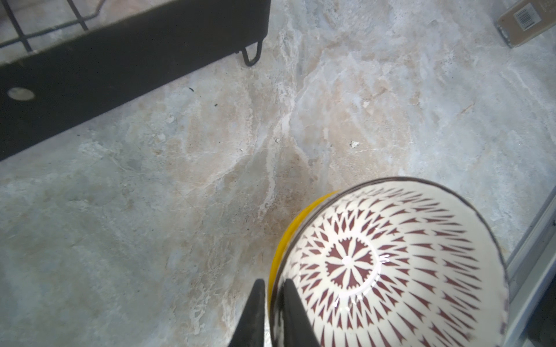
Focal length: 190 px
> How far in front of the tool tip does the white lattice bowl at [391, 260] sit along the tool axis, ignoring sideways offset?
0.031 m
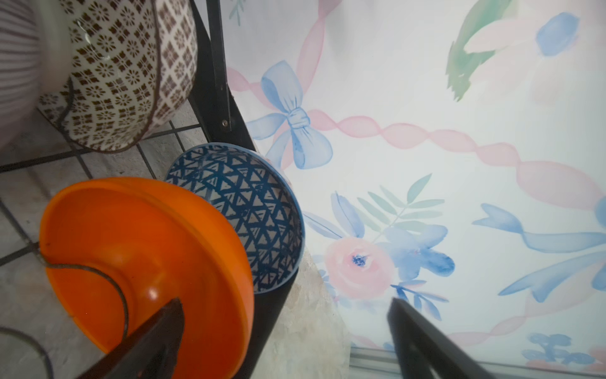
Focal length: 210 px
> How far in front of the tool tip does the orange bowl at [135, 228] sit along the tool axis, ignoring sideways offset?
0.030 m
